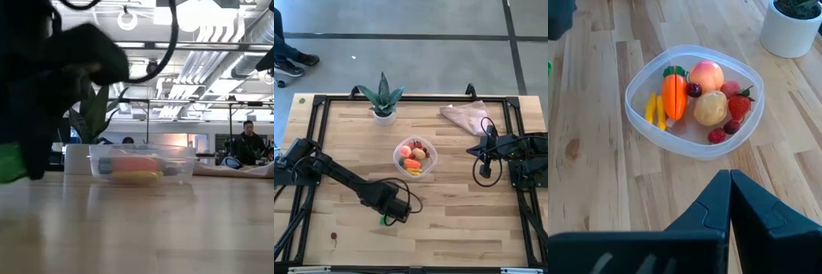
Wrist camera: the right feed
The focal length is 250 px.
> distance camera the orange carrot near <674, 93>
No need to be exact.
35 cm.
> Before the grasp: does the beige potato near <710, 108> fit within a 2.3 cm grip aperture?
No.
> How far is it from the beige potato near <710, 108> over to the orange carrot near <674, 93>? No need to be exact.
6 cm.
